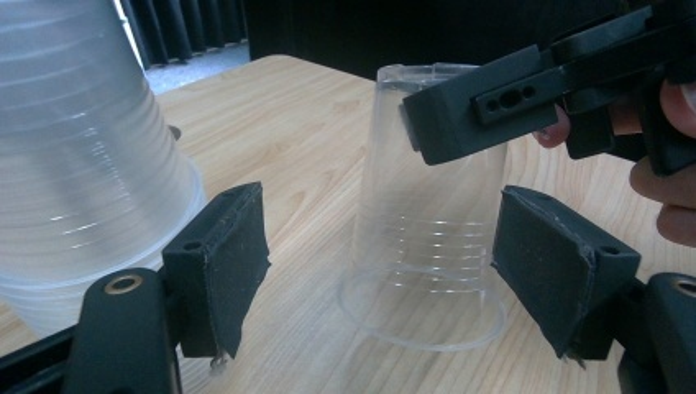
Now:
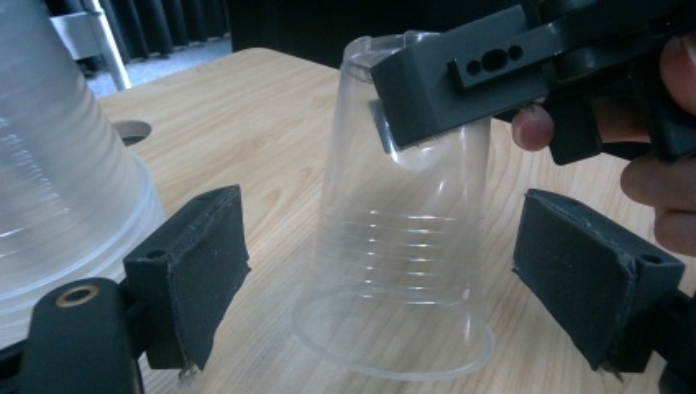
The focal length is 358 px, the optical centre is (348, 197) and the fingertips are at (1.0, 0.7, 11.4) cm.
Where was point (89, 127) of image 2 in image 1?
[151, 130]
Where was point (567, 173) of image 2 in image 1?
[585, 168]
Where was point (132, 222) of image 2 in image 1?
[186, 219]
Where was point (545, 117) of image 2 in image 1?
[563, 118]
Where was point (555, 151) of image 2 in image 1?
[571, 147]
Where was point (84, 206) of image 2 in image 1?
[148, 204]
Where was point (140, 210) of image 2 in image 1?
[192, 209]
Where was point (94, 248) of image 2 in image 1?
[155, 241]
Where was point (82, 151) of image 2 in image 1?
[149, 155]
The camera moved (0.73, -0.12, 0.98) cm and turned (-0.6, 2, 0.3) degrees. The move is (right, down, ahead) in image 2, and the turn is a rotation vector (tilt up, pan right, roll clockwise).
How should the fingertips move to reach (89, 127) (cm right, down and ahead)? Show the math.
In image 1: (151, 130)
Lens distortion: small
With the camera's turn undone = (151, 130) rotated by (0.6, -2, -0.3) degrees = (134, 126)
Parallax in x = 134 - 89 = 45 px
Pixels from centre = 134 - 348 = -214 px
Depth = (focal length * move right - pixels from centre * move ahead) / parallax = (358 * 0.73 - (-214) * 0.98) / 45 = (261.34 - (-209.72)) / 45 = 471.06 / 45 = 10.5 cm
Right of the camera = (x - centre x) * depth / focal length = (89 - 348) * 10.5 / 358 = -7.6 cm
Down from the camera = (y - centre y) * depth / focal length = (127 - 197) * 10.5 / 358 = -2.1 cm
Offset = (right, down, depth) - fingertips = (-7.6, -2.1, 10.5) - (1.0, 0.7, 11.4) = (-8.6, -2.8, -0.9) cm
If I closed now, would that point be between the fingertips? no
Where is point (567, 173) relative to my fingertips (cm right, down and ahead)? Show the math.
In image 1: (585, 168)
Lens distortion: small
With the camera's turn undone = (585, 168) rotated by (0.6, -2, -0.3) degrees = (567, 164)
Parallax in y = 164 - 173 = -9 px, too small to triangulate
Estimated depth ~ 30.1 cm
Right of the camera ~ 18.6 cm
Down from the camera ~ -2.1 cm
Offset = (right, down, depth) - fingertips = (18.6, -2.1, 30.1) - (1.0, 0.7, 11.4) = (17.6, -2.8, 18.7) cm
If I closed now, would that point be between the fingertips? no
